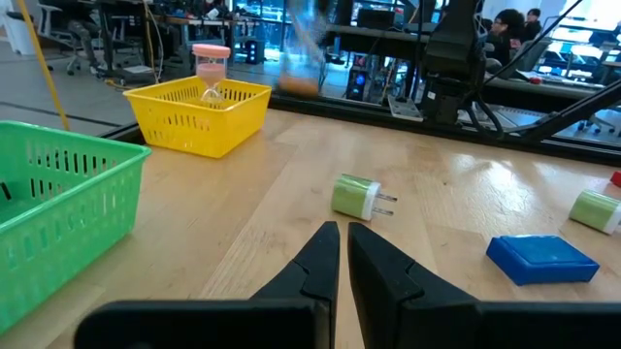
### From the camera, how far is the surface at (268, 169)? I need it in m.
0.325

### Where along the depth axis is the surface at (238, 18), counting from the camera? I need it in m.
4.476

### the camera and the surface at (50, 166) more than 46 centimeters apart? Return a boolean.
False

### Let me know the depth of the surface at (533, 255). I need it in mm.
215

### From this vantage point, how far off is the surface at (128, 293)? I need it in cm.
16.7

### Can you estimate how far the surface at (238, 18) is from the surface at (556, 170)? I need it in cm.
484.9

